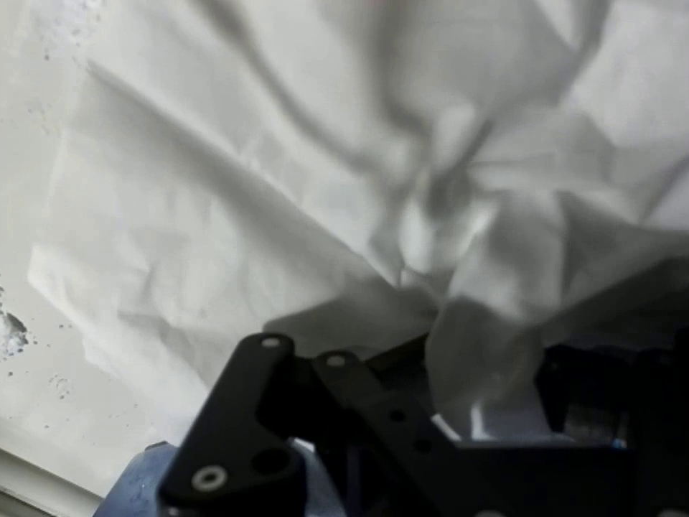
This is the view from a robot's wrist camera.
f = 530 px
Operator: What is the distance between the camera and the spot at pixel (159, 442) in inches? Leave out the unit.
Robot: 8.7
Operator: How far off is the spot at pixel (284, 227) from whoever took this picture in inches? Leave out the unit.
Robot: 5.5
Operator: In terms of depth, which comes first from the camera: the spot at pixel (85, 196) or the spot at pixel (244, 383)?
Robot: spot at pixel (244, 383)
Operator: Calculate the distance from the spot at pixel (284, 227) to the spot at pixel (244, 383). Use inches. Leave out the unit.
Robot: 1.8
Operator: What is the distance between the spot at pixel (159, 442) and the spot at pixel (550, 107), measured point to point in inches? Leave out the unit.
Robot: 7.7
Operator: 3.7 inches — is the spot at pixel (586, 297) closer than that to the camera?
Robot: Nope
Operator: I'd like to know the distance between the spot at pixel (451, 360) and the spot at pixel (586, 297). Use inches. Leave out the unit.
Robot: 1.5
